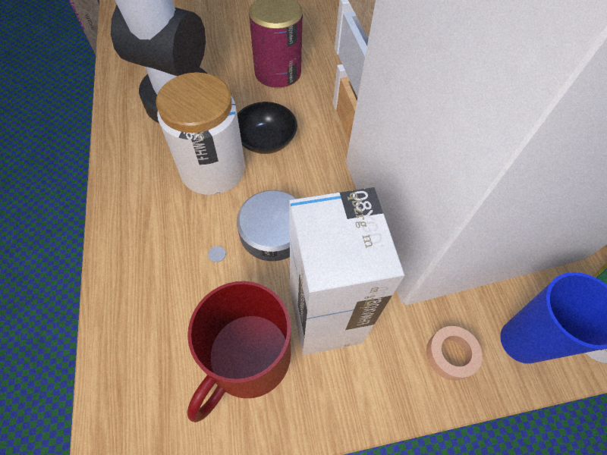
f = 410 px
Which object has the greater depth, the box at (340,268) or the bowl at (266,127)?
the bowl
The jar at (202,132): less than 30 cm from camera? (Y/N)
N
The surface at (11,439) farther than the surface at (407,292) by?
76.3 cm
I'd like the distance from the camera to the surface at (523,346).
41.2 cm
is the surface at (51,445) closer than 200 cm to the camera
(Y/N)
Y
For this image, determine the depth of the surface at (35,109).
185.5 cm
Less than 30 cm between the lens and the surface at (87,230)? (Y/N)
N
